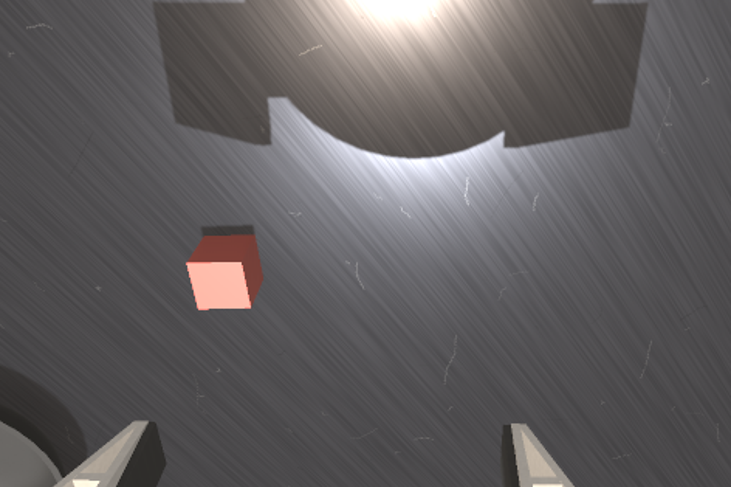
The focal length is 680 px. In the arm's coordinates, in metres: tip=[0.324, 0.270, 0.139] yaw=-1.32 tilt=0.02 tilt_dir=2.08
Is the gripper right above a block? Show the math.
Block: at (225, 272)
Where the gripper would land: (378, 201)
Error right in the picture ≈ -0.048 m
Error up in the picture ≈ -0.017 m
Picture right, in the arm's axes = (cos(yaw), sin(yaw)) = (cos(-1.32), sin(-1.32)) = (0.248, -0.969)
Picture up, in the arm's axes = (-sin(yaw), cos(yaw)) = (0.969, 0.248)
Move = error right × picture right + error up × picture up = -0.048 × (0.248, -0.969) + (-0.017) × (0.969, 0.248) = (-0.028, 0.042) m
New position = tip + move = (0.324, 0.270) + (-0.028, 0.042) = (0.296, 0.312) m
Length of the move = √((-0.028)² + 0.042²) = 0.050 m
Lined up (within 0.02 m)? 0.050 ≥ 0.02, so no
